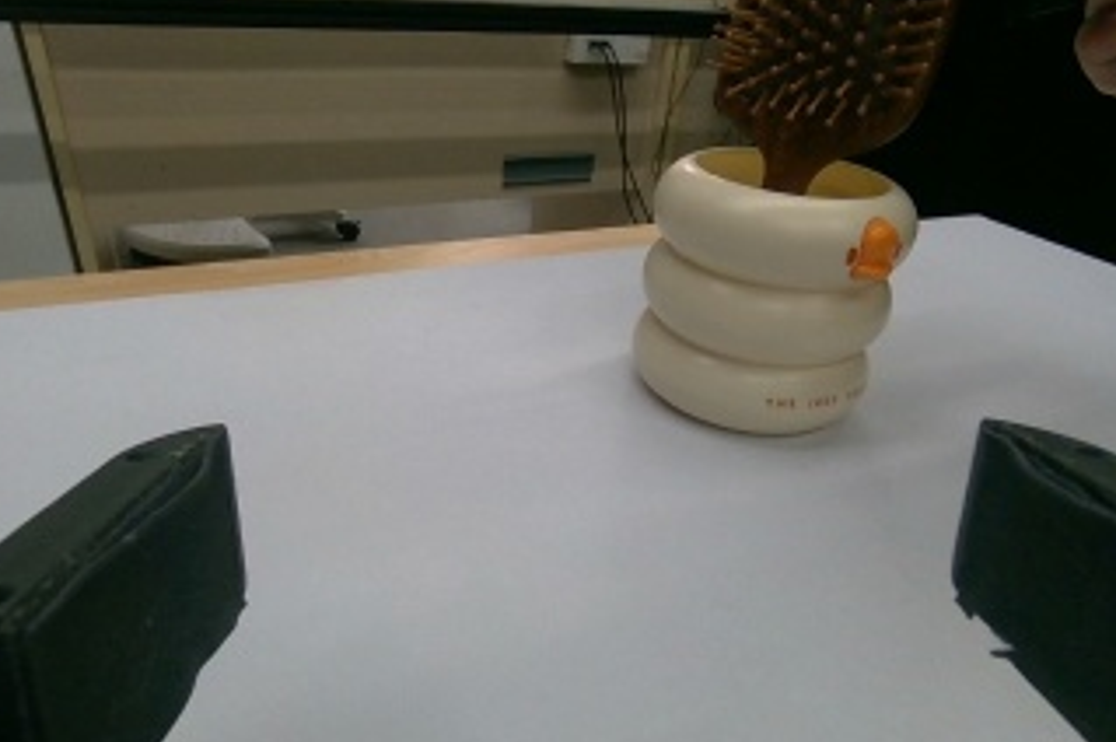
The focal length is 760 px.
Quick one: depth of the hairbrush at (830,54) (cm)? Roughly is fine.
28
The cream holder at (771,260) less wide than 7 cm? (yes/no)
No.
